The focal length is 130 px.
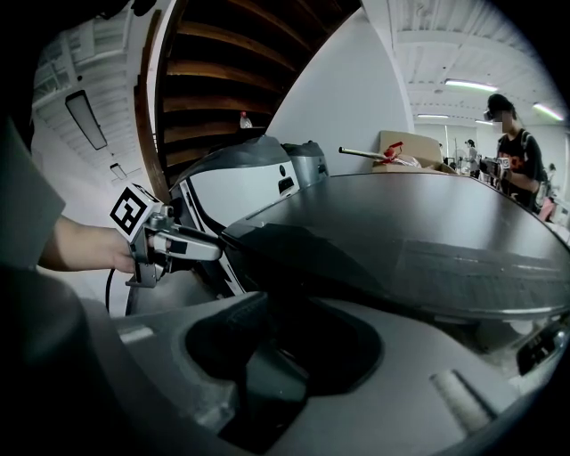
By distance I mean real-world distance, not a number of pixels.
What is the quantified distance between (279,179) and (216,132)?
3.894 feet

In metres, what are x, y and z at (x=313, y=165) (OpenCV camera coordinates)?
(0.232, -0.510, 1.034)

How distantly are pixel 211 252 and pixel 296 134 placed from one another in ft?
5.562

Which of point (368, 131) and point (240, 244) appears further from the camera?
point (368, 131)

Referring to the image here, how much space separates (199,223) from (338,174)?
4.728 feet

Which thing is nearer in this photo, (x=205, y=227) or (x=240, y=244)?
(x=240, y=244)

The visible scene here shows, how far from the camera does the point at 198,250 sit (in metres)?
0.181

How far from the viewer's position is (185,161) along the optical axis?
1.148 metres

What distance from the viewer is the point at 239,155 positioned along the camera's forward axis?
0.425 meters

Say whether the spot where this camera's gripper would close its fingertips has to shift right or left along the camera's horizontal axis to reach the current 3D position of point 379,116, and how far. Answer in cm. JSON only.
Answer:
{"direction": "right", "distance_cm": 90.6}

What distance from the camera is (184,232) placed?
0.707 feet

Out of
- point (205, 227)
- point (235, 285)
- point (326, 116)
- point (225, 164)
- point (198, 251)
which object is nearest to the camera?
point (198, 251)

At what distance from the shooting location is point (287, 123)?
4.549ft

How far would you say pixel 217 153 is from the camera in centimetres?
43.5

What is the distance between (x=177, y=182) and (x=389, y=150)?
1156 mm

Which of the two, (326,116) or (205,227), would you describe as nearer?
(205,227)

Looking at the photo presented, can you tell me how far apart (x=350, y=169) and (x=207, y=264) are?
158.8 cm

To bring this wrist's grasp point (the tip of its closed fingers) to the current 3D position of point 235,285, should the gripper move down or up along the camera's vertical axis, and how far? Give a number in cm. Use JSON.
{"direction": "down", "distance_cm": 26.4}

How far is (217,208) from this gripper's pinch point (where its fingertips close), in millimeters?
473

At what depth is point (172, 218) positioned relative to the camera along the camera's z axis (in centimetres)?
20.5

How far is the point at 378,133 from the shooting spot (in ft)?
3.213

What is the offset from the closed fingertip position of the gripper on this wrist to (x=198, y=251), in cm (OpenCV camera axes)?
(-12.4, -1.6, 7.4)

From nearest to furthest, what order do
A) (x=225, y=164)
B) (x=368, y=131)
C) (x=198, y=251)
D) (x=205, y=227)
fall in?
(x=198, y=251) < (x=225, y=164) < (x=205, y=227) < (x=368, y=131)

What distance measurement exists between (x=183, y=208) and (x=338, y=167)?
1488mm

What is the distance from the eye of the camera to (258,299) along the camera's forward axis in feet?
0.294

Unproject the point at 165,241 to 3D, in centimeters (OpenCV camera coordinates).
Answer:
(-17.5, 2.2, 15.8)

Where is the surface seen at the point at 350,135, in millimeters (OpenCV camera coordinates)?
(670, -935, 1137)
